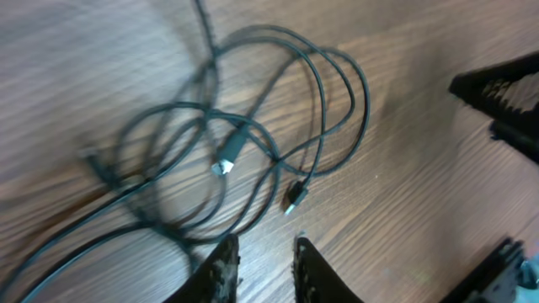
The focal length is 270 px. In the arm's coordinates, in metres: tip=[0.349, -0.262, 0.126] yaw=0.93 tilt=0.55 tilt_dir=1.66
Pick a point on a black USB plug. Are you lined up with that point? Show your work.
Black USB plug: at (296, 194)
Going straight down, the gripper lands at: (198, 179)
Offset right in the picture: about 0.085 m
Offset up in the picture: about -0.019 m
Picture right, in the arm's axes = (cos(yaw), sin(yaw)) = (cos(0.93), sin(0.93)) = (0.598, 0.802)
Picture up, in the arm's axes = (-sin(yaw), cos(yaw)) = (-0.802, 0.598)
Move = offset right * picture right + offset up * picture up = 0.085 * (0.598, 0.802) + (-0.019) * (-0.802, 0.598) = (0.066, 0.057) m
New position = tip + move = (0.349, -0.262) + (0.066, 0.057) = (0.415, -0.205) m
Distance to move = sqrt(0.066^2 + 0.057^2) = 0.087 m
Lined up (within 0.02 m)? 0.087 >= 0.02, so no
